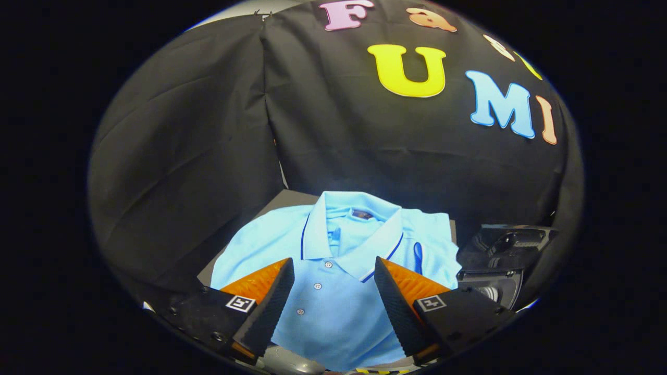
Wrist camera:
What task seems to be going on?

handling or folding a shirt

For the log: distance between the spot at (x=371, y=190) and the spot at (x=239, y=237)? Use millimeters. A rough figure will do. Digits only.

687

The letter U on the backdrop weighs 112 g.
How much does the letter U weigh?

112 g

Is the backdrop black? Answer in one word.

yes

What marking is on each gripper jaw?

a black-and-white square tag

